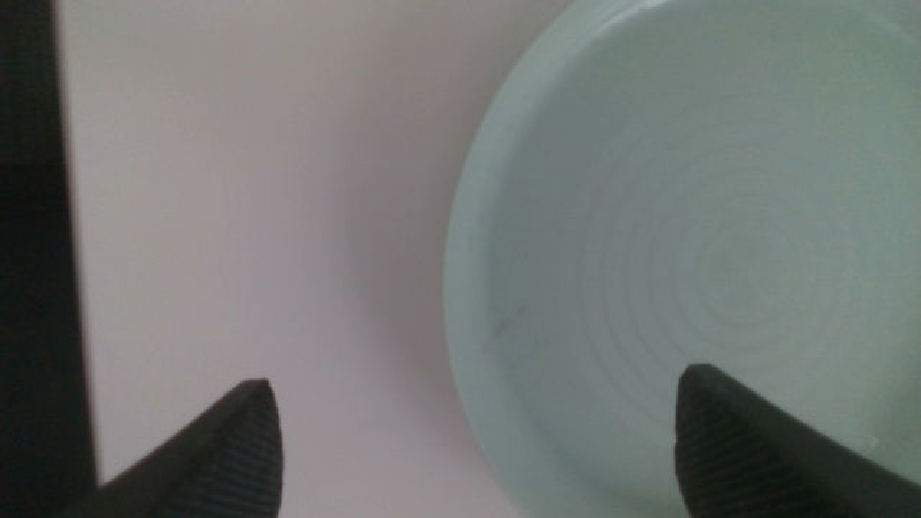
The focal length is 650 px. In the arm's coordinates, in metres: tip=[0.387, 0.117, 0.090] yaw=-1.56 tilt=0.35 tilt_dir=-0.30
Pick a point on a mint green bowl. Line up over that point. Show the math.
Mint green bowl: at (685, 217)
Spot straight below the gripper: (455, 352)
Offset right in the image ≈ 0.068 m
Offset up in the image ≈ 0.035 m
Image right, in the arm's axes = (cos(yaw), sin(yaw)) = (cos(-1.56), sin(-1.56)) = (0.011, -1.000)
Image up, in the arm's axes = (-sin(yaw), cos(yaw)) = (1.000, 0.011)
Move = offset right · image right + offset up · image up = 0.068 · (0.011, -1.000) + 0.035 · (1.000, 0.011) = (0.036, -0.068) m
New position = tip + move = (0.387, 0.117) + (0.036, -0.068) = (0.423, 0.049) m
Length of the move = √(0.036² + (-0.068)²) = 0.077 m
Already lined up (within 0.02 m)? 0.077 ≥ 0.02, so no
